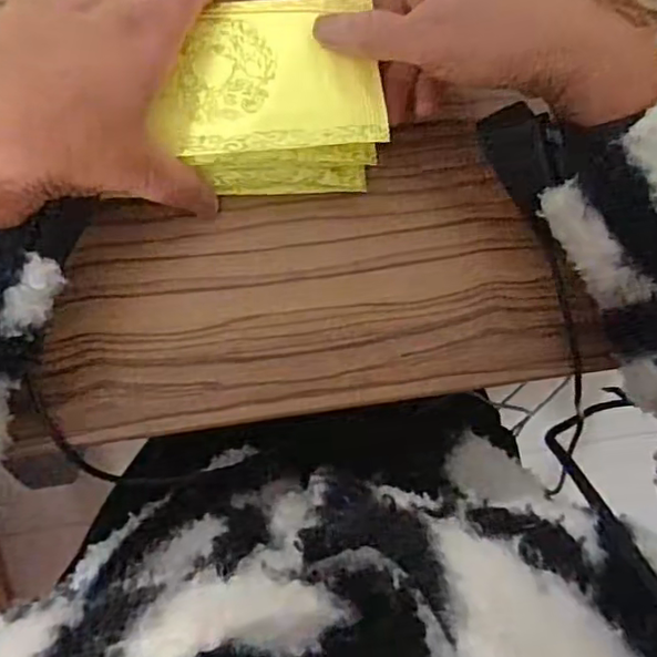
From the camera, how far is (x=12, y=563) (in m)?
0.997

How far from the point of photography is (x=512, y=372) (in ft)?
1.168

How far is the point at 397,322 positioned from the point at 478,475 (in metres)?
0.150

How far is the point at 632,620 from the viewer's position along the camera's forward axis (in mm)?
202

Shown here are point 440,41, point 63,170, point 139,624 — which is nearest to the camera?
point 139,624

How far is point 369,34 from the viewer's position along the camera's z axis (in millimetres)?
306

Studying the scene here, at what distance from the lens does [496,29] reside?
27.8 cm

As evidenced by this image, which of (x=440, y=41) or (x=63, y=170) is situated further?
(x=440, y=41)

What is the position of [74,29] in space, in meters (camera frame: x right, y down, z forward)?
(-0.104, -0.124, 0.267)

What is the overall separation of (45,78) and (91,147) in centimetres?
3.0

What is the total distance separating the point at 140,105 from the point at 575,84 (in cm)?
18.7

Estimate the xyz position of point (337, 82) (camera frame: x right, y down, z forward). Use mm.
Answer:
(5, -123, 319)

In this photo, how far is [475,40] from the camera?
28.3 cm

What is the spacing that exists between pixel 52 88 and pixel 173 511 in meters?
0.290

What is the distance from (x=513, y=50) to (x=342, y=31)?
0.083m

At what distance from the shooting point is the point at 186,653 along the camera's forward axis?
138 mm

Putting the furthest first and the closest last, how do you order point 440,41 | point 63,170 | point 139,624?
point 440,41 → point 63,170 → point 139,624

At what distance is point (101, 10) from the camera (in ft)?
0.908

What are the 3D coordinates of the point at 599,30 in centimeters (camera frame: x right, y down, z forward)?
(11.7, -12.9, 27.1)

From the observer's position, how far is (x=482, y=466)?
1.492ft

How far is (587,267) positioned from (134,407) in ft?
0.753
